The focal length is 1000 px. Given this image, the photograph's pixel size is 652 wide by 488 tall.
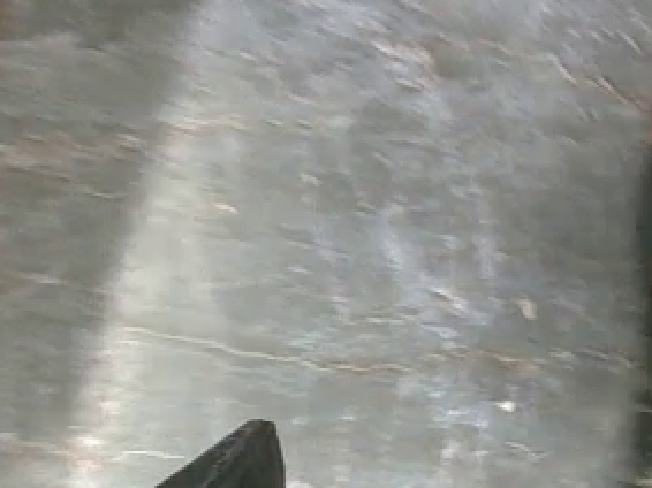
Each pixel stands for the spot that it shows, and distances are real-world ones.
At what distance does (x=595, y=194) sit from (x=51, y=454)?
0.143m

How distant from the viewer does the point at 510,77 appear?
8.72 inches

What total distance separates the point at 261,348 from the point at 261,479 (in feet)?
0.344

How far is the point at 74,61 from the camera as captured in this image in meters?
0.235

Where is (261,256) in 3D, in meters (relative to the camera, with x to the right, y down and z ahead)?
(-0.014, 0.003, 0.235)

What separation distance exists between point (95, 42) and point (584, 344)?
128 mm

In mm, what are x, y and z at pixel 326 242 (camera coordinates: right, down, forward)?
(1, 0, 233)

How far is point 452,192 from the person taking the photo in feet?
0.744

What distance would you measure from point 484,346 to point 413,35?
72 mm

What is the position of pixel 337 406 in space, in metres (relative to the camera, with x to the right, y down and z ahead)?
(0.003, 0.039, 0.237)

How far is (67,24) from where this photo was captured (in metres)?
0.235

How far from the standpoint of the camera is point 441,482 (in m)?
0.236

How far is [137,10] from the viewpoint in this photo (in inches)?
9.13

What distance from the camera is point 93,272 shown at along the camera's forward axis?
0.241m

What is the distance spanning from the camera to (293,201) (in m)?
0.232

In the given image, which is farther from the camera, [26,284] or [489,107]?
[26,284]

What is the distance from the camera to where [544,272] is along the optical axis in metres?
0.226

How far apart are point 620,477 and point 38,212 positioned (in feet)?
0.488
